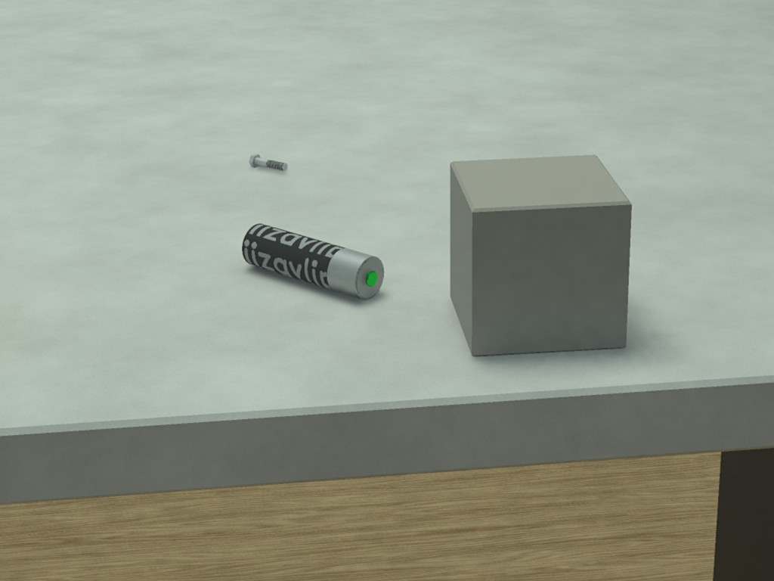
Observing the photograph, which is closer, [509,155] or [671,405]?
[671,405]

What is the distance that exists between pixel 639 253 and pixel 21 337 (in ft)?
0.873

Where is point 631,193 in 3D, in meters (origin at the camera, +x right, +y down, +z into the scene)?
(0.117, -0.047, 0.821)

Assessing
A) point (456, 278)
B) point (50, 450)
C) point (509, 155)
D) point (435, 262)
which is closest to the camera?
point (50, 450)

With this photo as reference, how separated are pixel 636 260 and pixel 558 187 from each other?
10.6 centimetres

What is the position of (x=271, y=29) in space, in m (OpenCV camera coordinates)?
(-0.077, -0.175, 1.148)

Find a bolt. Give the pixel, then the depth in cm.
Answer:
(266, 163), 86.2 cm

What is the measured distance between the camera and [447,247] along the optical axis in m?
0.756

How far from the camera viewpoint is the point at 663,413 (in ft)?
2.053

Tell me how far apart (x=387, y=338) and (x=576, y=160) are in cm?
10.3

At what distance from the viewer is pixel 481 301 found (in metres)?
0.638

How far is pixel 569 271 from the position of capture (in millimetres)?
637

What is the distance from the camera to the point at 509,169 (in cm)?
66.7

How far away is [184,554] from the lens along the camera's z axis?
2.359 m

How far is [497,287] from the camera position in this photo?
636 mm

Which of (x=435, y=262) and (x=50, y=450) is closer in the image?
(x=50, y=450)

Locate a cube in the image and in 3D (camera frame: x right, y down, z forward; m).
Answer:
[539, 255], at (0.056, -0.013, 0.633)

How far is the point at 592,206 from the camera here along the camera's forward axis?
0.628 m

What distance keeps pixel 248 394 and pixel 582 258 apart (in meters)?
0.133
